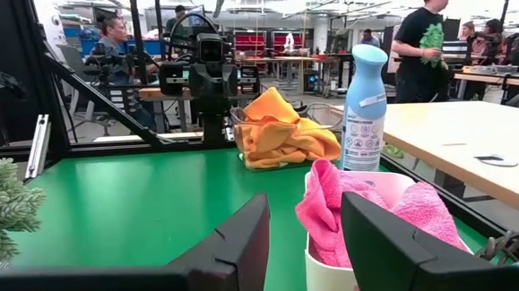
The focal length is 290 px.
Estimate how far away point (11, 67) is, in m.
0.61
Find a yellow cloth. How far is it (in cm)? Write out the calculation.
Position in the image: (285, 138)
Edges: (283, 100), (291, 162)
Span in pixels = √((291 − 283)² + (162 − 100)²) = 63 px
Physical span ≈ 13.2 cm
Distance = focal length × physical span / span in pixels = 290 × 13.2 / 63 = 60.8 cm
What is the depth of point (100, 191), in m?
0.53
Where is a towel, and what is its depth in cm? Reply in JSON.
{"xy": [420, 209], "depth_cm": 26.2}
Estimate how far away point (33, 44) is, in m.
0.60
